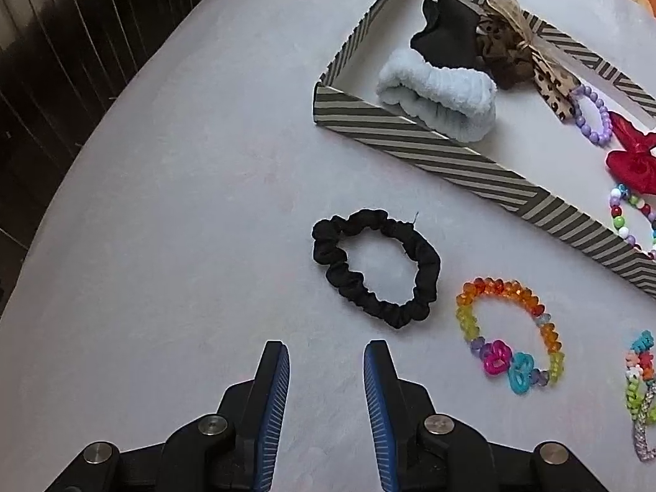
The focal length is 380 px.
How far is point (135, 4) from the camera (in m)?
0.32
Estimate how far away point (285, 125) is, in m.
0.24
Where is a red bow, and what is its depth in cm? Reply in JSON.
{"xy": [643, 172], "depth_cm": 24.5}
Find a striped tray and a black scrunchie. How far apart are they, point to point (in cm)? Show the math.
Striped tray: at (343, 113), depth ≈ 22.1 cm
Black scrunchie: at (328, 231), depth ≈ 20.1 cm
Gap across the image ≈ 7.4 cm
Depth gap = 22.1 - 20.1 = 2.0 cm
Straight-line distance = sqrt(gap across the image^2 + depth gap^2) = sqrt(7.4^2 + 2.0^2) = 7.7 cm
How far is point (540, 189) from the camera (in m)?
0.20
